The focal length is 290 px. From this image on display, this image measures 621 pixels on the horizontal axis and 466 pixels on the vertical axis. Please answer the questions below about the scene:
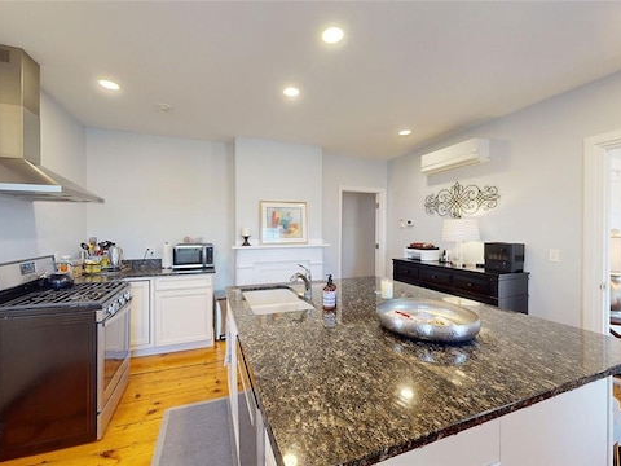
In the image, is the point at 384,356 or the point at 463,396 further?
the point at 384,356

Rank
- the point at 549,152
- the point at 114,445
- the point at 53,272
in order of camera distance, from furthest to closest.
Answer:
the point at 549,152 > the point at 53,272 > the point at 114,445

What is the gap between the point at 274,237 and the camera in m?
3.94

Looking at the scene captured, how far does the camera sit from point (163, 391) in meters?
2.44

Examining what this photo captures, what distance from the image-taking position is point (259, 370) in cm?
92

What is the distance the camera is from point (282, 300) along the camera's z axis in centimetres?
197

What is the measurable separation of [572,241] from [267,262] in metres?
3.14

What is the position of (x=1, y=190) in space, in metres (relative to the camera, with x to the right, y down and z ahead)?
(-1.79, -0.24, 1.66)

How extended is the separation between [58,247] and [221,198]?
1832mm

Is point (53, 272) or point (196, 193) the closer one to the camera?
point (53, 272)

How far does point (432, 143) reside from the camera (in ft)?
13.2

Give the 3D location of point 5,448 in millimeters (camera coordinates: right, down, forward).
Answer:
(-1781, 1256, 1673)

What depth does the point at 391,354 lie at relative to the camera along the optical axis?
1.04m

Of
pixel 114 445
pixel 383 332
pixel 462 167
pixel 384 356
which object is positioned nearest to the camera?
pixel 384 356

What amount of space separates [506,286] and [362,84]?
7.39 ft

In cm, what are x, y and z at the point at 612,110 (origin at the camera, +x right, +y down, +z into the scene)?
(235, -95, 235)

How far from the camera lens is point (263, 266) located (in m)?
3.87

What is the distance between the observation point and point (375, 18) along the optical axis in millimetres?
1686

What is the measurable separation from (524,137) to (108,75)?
376 cm

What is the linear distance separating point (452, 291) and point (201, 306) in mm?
2741

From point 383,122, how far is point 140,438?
137 inches

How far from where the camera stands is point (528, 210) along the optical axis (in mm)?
2936

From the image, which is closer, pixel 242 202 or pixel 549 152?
pixel 549 152
